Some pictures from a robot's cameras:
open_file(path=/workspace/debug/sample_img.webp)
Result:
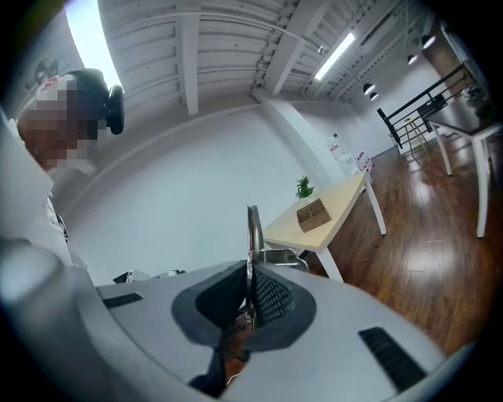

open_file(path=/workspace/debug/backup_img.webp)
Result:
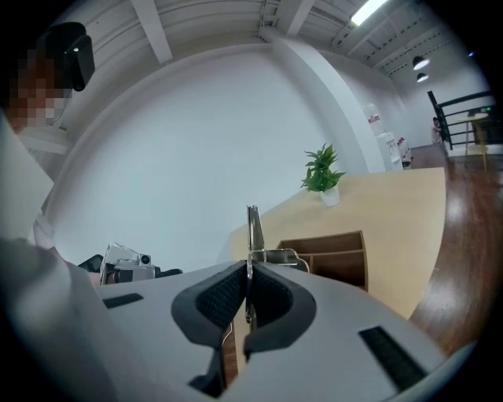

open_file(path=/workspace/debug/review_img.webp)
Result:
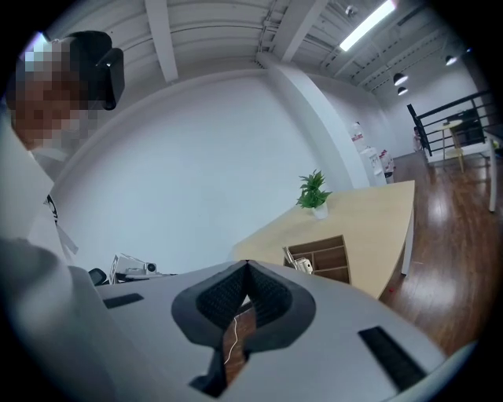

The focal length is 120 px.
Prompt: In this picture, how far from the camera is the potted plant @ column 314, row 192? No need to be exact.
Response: 0.6m

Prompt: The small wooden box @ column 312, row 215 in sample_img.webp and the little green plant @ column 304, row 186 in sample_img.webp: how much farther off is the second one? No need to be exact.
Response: 0.4m

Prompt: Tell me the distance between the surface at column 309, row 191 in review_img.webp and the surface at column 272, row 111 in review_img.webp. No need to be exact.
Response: 1.2m

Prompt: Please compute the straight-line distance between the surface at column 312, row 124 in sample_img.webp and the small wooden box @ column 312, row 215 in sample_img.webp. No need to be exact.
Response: 2.6m

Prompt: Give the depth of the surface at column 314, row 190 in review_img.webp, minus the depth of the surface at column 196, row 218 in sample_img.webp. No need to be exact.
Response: -0.7m

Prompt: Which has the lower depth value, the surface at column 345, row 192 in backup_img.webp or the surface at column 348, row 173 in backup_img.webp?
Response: The surface at column 345, row 192 in backup_img.webp

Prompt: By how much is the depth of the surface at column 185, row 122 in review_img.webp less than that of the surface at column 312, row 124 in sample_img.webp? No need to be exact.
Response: 1.2m

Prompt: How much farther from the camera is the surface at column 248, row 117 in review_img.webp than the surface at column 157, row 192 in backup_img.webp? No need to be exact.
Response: 0.3m

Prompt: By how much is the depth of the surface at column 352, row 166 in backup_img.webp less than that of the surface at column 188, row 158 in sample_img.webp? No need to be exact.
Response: 0.4m

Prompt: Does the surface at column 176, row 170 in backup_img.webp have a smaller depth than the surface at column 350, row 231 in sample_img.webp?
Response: Yes

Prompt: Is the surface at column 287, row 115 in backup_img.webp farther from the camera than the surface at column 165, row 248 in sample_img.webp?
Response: No

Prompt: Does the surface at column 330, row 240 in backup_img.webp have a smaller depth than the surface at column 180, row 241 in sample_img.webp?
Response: Yes

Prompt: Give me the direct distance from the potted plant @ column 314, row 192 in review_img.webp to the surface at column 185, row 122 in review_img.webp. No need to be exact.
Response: 1.3m

